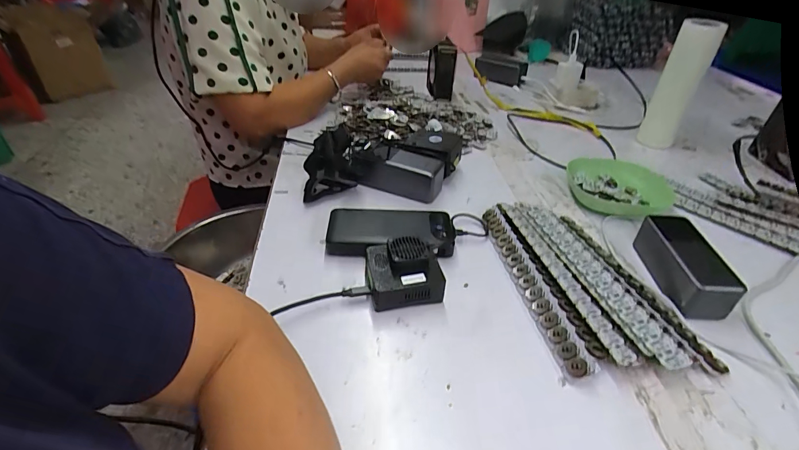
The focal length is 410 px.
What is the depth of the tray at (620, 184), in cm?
63.4
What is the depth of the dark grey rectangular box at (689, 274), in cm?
48.1
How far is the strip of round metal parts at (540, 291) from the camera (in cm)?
46.9
